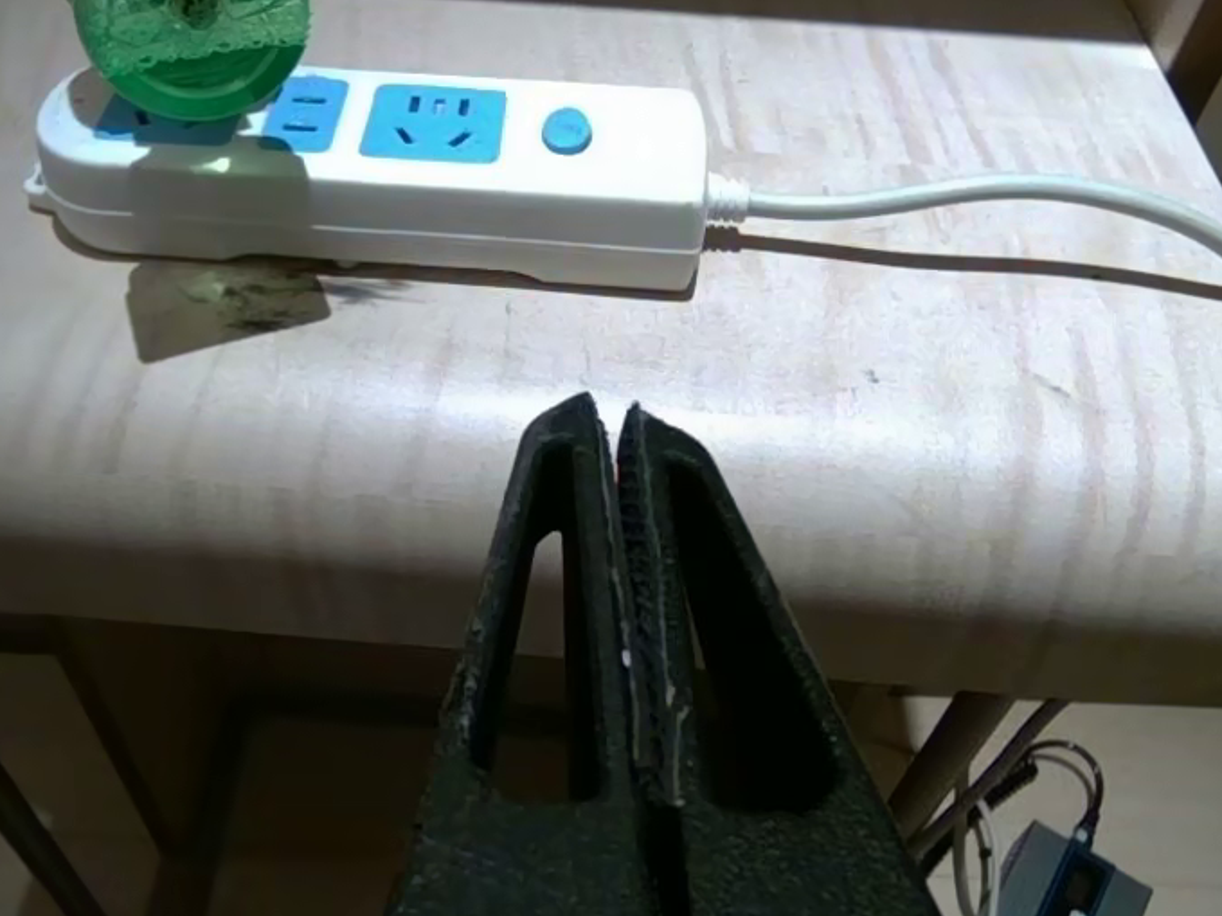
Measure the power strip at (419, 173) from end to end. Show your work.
Real size ≈ 17.0 cm
Endpoints: (39, 148), (707, 193)
Apparent size = √((707 − 39)² + (193 − 148)²) = 670 px
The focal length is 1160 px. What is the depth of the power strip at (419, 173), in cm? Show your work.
Depth = focal length × real size / apparent size = 1160 × 17.0 / 670 = 29.4 cm
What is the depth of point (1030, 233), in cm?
32.5
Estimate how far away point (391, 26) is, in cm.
40.0
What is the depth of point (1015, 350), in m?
0.297
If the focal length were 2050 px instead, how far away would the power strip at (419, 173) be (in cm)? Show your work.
Depth = focal length × real size / apparent size = 2050 × 17.0 / 670 = 52.0 cm
